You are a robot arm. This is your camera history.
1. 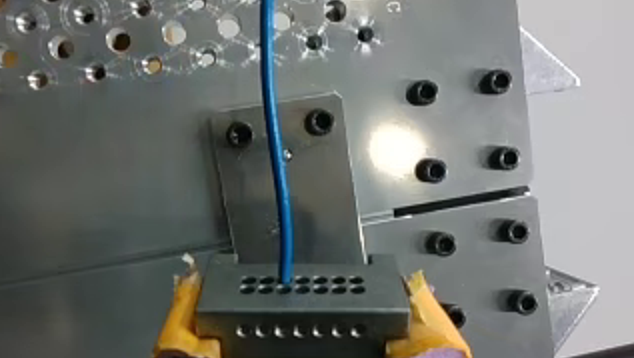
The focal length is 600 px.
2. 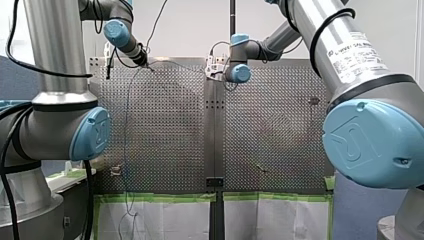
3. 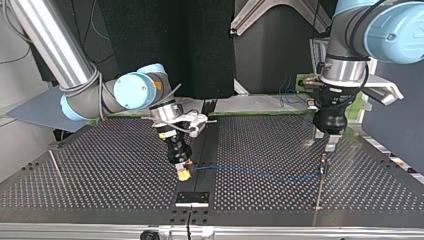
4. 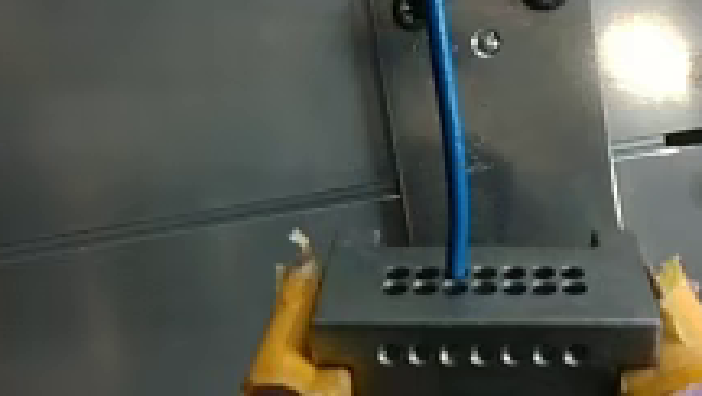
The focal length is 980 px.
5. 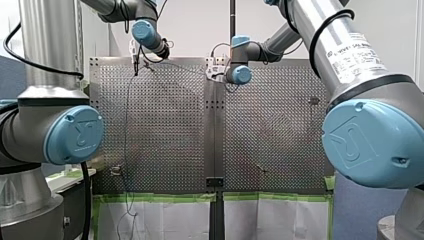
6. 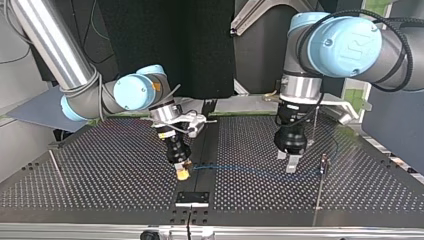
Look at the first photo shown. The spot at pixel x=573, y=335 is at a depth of 30.2 centimetres.
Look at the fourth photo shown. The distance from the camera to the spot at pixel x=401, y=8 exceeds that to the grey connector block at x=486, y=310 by 9.6 centimetres.
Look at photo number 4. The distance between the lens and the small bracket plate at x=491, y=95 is 22.0 centimetres.
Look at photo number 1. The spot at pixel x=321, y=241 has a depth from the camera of 23.0 centimetres.
